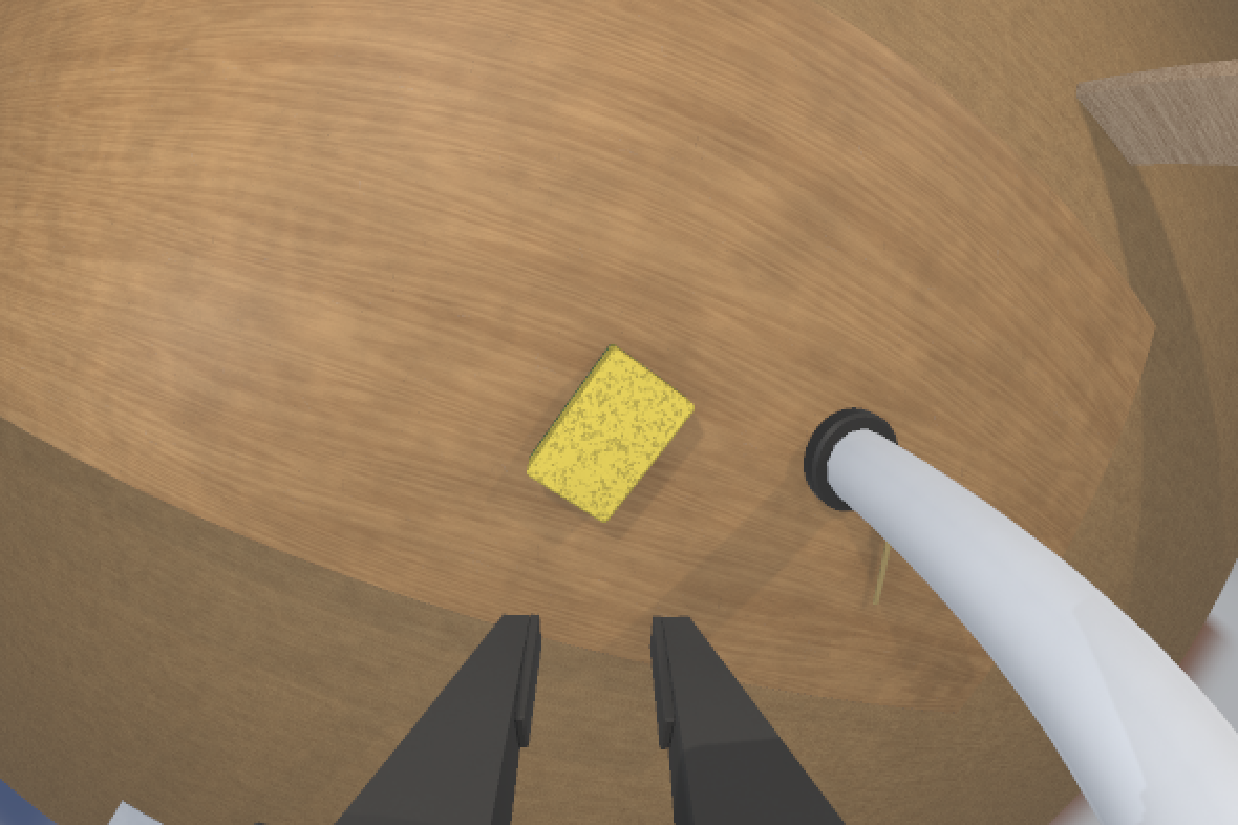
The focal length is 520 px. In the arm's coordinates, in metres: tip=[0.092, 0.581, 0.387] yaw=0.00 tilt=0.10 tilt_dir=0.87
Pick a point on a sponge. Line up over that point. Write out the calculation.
Sponge: at (609, 435)
Going straight down, the gripper lands at: (572, 380)
Gap right in the image ≈ 0.026 m
Gap up in the image ≈ -0.033 m
Image right, in the arm's axes = (cos(yaw), sin(yaw)) = (cos(0.00), sin(0.00)) = (1.000, 0.000)
Image up, in the arm's axes = (-sin(yaw), cos(yaw)) = (0.000, 1.000)
Move = gap right * image right + gap up * image up = 0.026 * (1.000, 0.000) + (-0.033) * (0.000, 1.000) = (0.026, -0.033) m
New position = tip + move = (0.092, 0.581) + (0.026, -0.033) = (0.118, 0.548) m
Distance to move = sqrt(0.026^2 + (-0.033)^2) = 0.042 m
Lined up before moving (within 0.02 m)? 0.042 >= 0.02, so no
